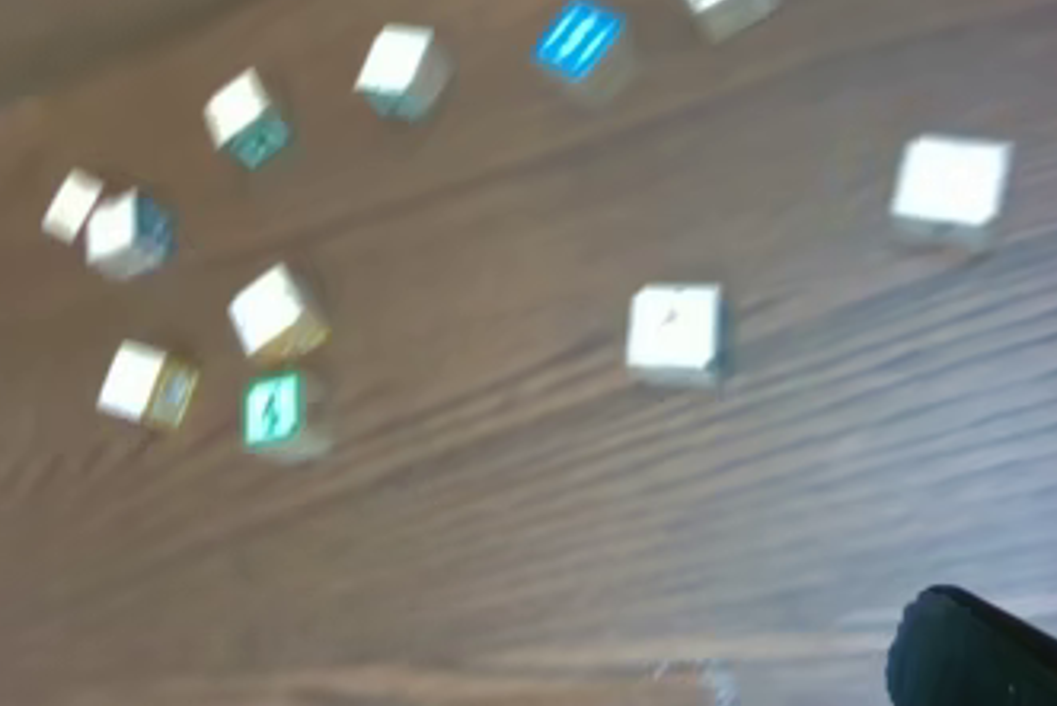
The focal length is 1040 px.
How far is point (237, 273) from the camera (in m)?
0.541
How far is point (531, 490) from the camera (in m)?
0.424
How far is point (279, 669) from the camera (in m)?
0.446
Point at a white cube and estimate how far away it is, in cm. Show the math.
Pixel: (675, 311)
Edge pixels: (676, 285), (676, 384)
Size in the image = 384 - 285 = 99 px
True size ≈ 3.7 cm
Distance = focal length * true size / size in the image = 1040 * 3.7 / 99 = 38.9 cm
